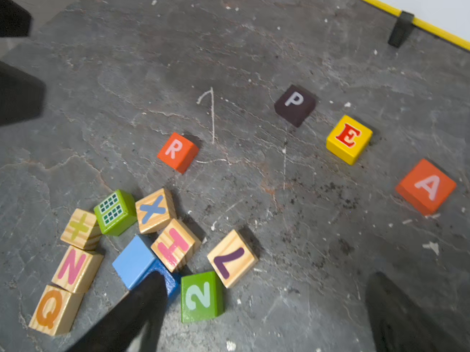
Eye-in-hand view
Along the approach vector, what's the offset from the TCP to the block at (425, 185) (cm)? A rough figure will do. About 9 cm
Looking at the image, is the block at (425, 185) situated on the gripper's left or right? Right
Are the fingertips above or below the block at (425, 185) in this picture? Below
